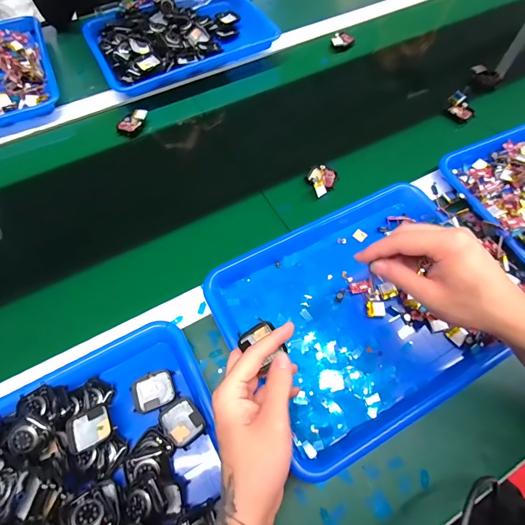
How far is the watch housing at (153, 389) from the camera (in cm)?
36.7
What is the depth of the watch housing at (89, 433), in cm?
33.7
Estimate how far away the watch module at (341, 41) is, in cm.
68.6
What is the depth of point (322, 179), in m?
0.50
